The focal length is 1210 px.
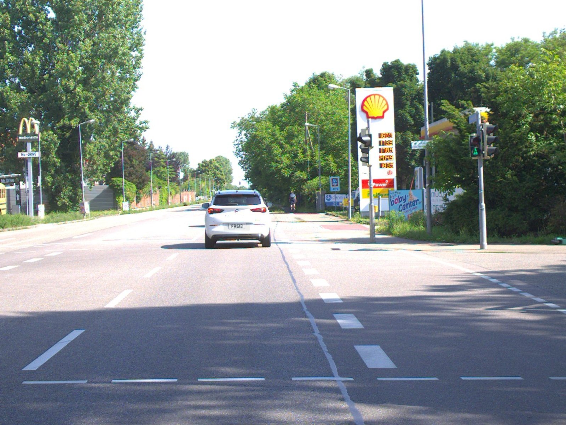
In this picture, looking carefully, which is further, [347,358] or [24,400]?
[347,358]

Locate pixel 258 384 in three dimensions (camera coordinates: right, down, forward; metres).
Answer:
(-0.20, 1.38, 9.82)

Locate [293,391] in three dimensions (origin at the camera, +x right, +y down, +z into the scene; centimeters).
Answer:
(8, 140, 954)

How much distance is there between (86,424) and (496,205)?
2971cm

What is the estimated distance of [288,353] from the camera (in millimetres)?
11615

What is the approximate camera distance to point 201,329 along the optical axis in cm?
1368

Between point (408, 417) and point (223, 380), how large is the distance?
2212 millimetres

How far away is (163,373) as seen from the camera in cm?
1044

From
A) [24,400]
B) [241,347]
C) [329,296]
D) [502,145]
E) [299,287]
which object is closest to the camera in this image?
[24,400]

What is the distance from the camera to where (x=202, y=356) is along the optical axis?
11.4m

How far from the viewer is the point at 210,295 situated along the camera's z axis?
18.3 m

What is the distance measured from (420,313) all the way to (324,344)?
10.9ft

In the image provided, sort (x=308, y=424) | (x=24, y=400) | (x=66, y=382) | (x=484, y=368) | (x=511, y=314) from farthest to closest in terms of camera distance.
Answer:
(x=511, y=314), (x=484, y=368), (x=66, y=382), (x=24, y=400), (x=308, y=424)

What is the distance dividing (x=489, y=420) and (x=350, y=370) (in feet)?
8.16

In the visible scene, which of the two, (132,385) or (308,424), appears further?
(132,385)

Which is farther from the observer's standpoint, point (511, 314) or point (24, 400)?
point (511, 314)

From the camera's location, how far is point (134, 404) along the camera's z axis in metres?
9.02

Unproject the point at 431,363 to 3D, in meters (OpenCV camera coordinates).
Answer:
(1.35, 1.36, 11.05)

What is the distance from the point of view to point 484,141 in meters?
30.3

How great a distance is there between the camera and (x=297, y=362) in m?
10.9

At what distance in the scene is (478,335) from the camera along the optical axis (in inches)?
516

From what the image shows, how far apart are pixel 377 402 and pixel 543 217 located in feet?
89.2

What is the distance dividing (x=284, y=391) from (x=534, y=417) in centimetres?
204
